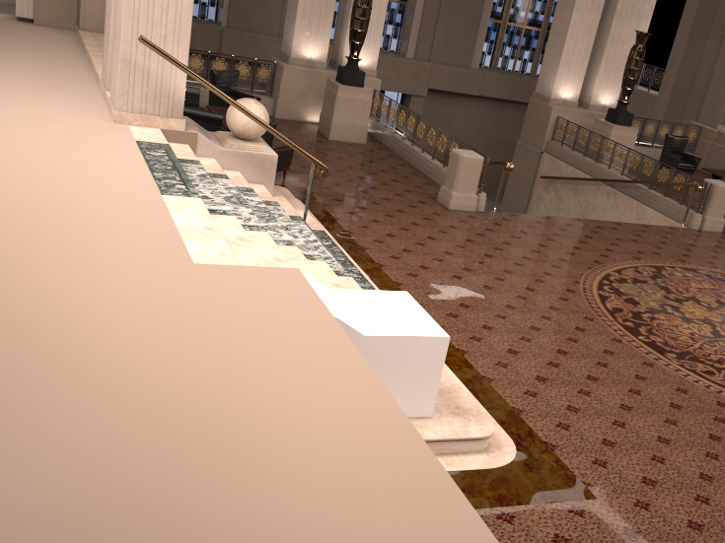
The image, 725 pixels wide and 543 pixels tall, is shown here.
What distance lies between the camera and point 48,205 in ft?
22.2

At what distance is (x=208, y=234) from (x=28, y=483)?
3.46 metres

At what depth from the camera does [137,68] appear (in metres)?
9.51

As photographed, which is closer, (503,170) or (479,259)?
(479,259)

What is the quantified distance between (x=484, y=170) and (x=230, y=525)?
9903 mm

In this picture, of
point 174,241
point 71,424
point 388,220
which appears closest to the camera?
point 71,424

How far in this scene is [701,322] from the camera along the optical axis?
10032 millimetres

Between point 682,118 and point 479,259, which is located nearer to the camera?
point 479,259

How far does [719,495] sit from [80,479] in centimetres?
477

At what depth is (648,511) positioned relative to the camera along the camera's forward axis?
592 centimetres

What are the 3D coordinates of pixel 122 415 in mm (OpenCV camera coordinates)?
(-1133, 685, 4157)

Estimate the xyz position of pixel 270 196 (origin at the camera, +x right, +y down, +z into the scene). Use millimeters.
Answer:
(-1029, -838, 9990)

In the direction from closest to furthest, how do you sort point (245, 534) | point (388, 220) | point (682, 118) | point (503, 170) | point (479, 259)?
point (245, 534) < point (479, 259) < point (388, 220) < point (503, 170) < point (682, 118)

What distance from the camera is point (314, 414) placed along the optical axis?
4475 mm

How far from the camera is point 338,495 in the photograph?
3.83m

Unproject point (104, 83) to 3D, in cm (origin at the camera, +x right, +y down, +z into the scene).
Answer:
(-308, -224, 1082)

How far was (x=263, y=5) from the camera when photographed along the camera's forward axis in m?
22.7

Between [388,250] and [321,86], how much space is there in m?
7.13

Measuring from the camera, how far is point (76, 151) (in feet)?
27.3

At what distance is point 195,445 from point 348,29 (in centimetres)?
1379

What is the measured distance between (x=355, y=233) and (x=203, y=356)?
6070mm

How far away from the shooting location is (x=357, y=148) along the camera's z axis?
1548 cm

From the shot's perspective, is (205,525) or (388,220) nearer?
(205,525)
